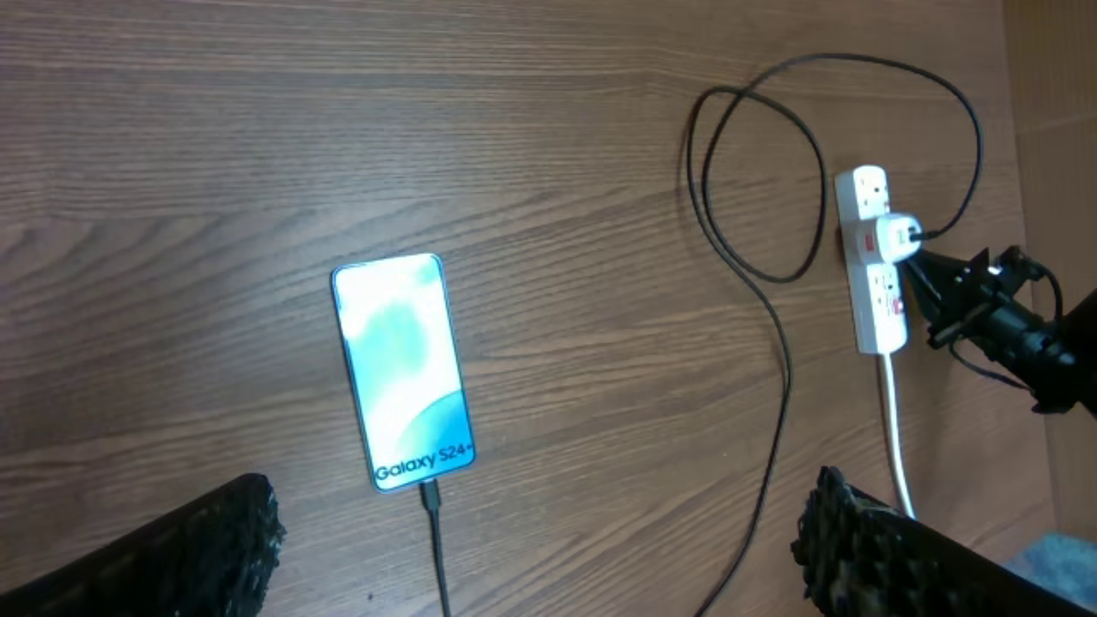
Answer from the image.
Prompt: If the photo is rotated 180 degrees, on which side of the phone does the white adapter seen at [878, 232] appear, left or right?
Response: left

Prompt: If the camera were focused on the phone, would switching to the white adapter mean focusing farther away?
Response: yes

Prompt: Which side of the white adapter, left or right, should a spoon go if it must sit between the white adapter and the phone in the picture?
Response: left

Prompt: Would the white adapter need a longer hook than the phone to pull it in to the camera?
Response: yes

